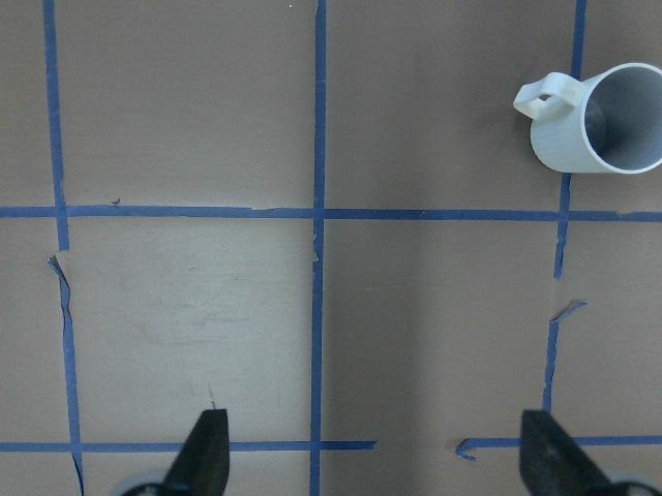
Does the cup lie closer than 200 mm to the tips of the claw? (yes/no) -> no
